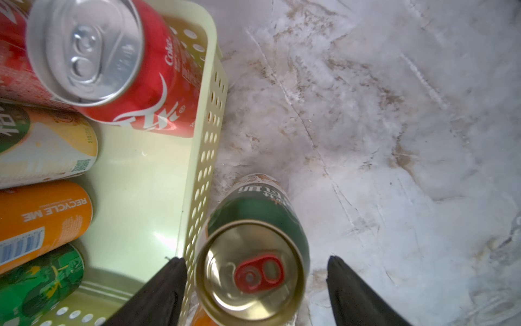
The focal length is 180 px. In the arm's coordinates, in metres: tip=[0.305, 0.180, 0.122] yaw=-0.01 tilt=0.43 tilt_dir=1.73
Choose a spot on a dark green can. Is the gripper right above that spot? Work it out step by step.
Dark green can: at (251, 239)
Spot straight below the gripper: (257, 266)
Gap right in the picture ≈ -0.003 m
Gap up in the picture ≈ 0.016 m
Picture right, in the arm's axes = (cos(yaw), sin(yaw)) = (cos(-0.01), sin(-0.01)) = (1.000, -0.010)
Picture up, in the arm's axes = (-sin(yaw), cos(yaw)) = (0.010, 1.000)
Move = gap right × picture right + gap up × picture up = -0.003 × (1.000, -0.010) + 0.016 × (0.010, 1.000) = (-0.003, 0.016) m
New position = tip + move = (0.305, 0.180) + (-0.003, 0.016) = (0.302, 0.196) m
Distance to move = √((-0.003)² + 0.016²) = 0.016 m
Lined up (within 0.02 m)? 0.016 < 0.02, so yes
